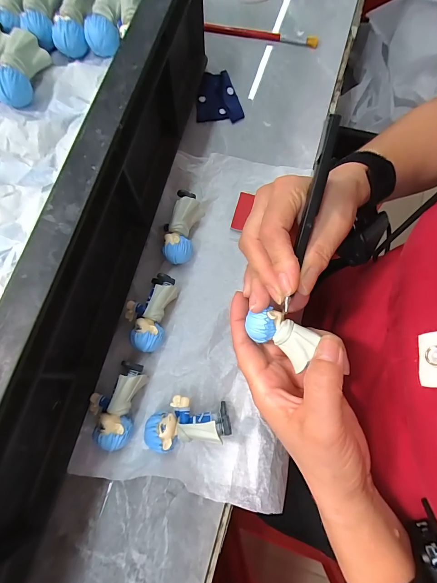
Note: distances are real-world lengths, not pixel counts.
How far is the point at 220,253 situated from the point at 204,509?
200mm

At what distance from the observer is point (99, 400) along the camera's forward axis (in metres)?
0.22

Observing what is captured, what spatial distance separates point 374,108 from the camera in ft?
1.76

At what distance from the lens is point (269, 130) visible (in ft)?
1.04

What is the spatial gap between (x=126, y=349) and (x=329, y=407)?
159 millimetres

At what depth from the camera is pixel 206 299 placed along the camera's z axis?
25.7 cm

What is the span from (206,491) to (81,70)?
0.35m

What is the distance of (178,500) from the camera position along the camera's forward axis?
21.8cm

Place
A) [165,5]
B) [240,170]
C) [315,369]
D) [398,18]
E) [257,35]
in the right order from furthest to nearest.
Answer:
[398,18], [257,35], [240,170], [165,5], [315,369]

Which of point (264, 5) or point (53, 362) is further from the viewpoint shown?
point (264, 5)

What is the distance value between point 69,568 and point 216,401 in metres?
0.15

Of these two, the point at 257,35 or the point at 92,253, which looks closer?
the point at 92,253

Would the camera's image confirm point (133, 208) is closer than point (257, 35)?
Yes

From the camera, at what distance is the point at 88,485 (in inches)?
8.60

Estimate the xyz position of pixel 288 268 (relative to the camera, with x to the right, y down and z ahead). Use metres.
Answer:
(0.044, -0.015, 0.190)

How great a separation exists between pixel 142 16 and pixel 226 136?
0.449 ft

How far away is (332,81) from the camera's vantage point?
1.085 ft

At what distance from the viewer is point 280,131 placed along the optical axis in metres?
0.32

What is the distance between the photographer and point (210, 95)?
32.7 centimetres

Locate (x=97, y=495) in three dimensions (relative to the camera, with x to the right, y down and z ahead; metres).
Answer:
(-0.087, 0.147, 0.218)

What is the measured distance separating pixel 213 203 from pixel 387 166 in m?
0.15

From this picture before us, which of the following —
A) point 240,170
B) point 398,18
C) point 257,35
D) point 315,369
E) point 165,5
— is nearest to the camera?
point 315,369

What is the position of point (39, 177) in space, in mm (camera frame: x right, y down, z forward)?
(-138, -88, 232)
